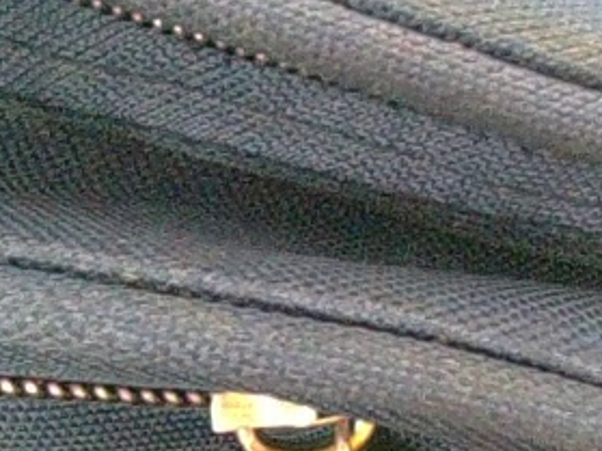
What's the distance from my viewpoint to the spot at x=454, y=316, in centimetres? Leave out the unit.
6
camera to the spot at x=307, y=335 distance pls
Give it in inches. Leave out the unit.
2
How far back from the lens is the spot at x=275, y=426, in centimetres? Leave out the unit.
6
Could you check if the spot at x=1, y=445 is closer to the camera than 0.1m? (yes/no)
Yes
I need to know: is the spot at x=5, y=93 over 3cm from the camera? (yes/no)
Yes
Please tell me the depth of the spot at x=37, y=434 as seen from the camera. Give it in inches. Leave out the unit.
3
